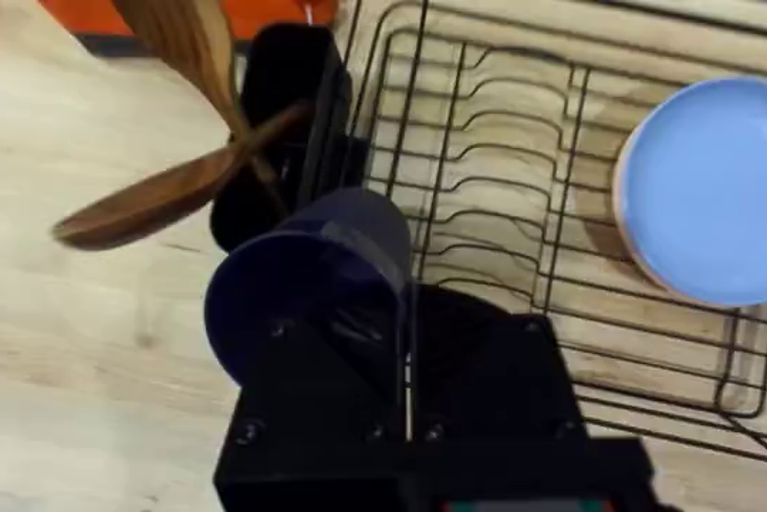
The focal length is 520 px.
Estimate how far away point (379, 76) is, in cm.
46.1
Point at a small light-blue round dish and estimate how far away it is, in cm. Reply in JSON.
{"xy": [729, 172], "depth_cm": 43.1}
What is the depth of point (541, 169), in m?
0.460
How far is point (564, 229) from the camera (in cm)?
45.7
